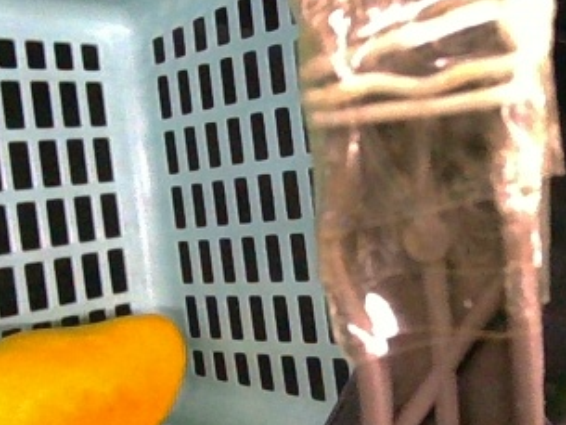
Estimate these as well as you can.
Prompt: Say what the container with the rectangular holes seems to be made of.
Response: It seems to be made of light blue plastic.

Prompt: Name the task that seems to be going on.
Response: Probably picking or placing fruit

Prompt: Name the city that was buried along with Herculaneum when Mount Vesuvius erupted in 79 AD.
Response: Pompeii

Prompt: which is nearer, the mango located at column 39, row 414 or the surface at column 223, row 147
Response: the mango located at column 39, row 414

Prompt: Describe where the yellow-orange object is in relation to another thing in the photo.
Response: It appears to be inside the light blue basket.

